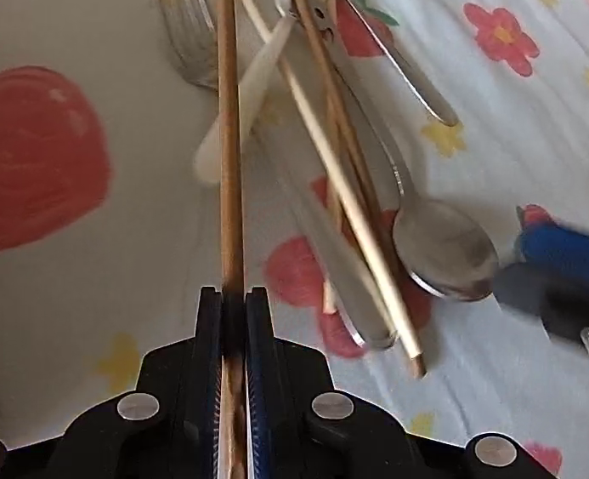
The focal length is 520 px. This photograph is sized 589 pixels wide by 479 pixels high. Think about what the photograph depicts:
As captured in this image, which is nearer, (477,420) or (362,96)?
(477,420)

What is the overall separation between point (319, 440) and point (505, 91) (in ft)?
0.784

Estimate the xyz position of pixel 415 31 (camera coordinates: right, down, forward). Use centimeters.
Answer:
(6.6, -10.7, 25.6)

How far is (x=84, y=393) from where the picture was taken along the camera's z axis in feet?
0.507

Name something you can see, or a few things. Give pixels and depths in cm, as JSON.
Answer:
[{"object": "brown chopstick", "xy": [229, 106], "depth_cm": 15.1}, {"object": "small metal spoon", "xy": [417, 83], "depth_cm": 24.2}, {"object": "large metal spoon", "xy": [444, 251], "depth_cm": 19.7}]

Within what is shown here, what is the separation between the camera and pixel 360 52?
0.239 metres

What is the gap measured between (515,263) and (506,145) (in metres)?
0.114

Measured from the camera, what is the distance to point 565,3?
32.4 cm

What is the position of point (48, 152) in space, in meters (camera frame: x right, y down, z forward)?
(-0.091, -0.031, 0.177)

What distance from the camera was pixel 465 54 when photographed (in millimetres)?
262

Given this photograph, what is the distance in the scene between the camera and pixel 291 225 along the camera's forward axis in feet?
0.645

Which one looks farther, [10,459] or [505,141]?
[505,141]

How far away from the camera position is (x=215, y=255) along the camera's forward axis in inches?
7.23

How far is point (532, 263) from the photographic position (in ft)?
0.491

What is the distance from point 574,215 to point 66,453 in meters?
0.255

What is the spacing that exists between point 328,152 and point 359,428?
0.142 metres

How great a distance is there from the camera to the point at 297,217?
19.8cm

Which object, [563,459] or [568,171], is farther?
[568,171]
